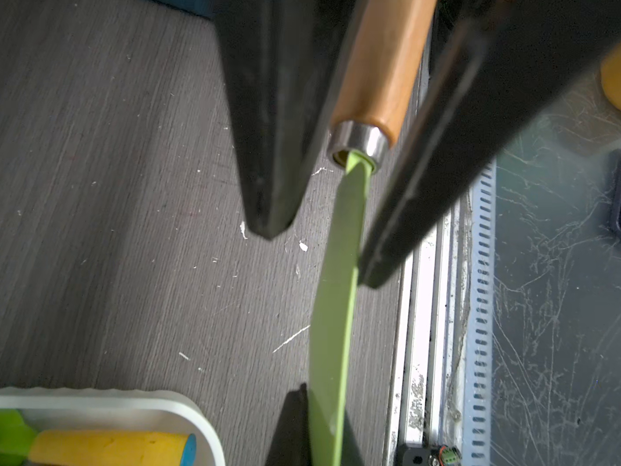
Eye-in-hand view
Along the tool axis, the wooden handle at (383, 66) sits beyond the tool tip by 3.3 cm.
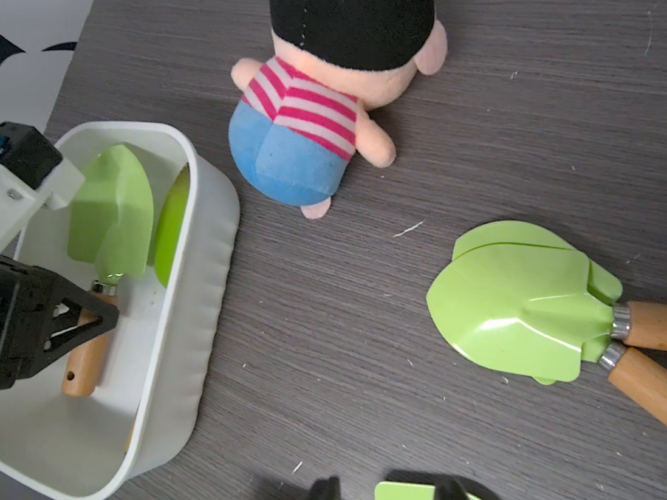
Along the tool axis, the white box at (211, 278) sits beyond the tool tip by 20.5 cm.
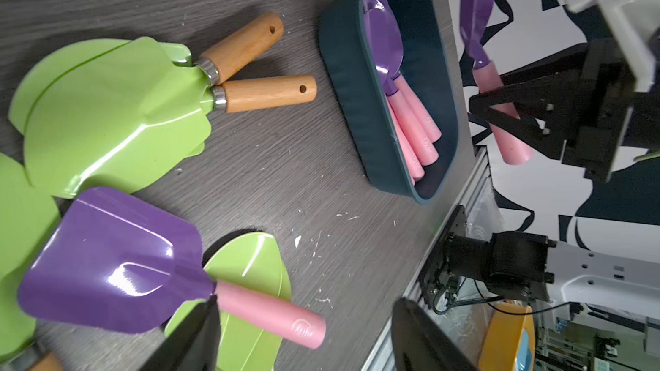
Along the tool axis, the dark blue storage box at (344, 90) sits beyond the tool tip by 22.3 cm.
